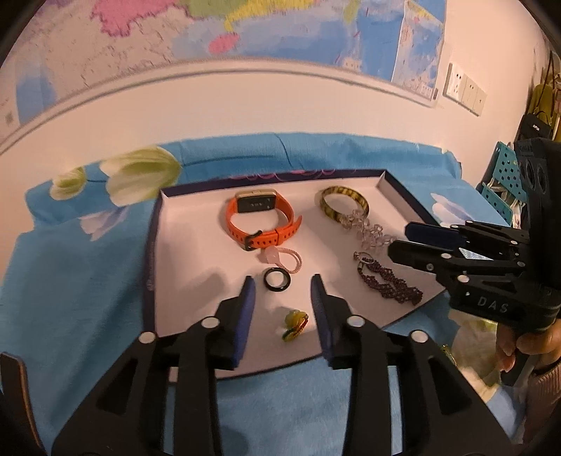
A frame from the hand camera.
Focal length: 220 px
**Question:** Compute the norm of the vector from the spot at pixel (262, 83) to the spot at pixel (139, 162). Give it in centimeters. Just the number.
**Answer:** 19.6

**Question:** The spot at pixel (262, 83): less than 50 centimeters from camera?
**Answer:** Yes

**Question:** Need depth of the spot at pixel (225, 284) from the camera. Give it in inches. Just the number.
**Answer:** 6.5

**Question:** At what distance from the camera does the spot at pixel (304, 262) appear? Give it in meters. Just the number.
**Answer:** 0.190

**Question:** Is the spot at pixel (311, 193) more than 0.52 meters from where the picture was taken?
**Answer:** No

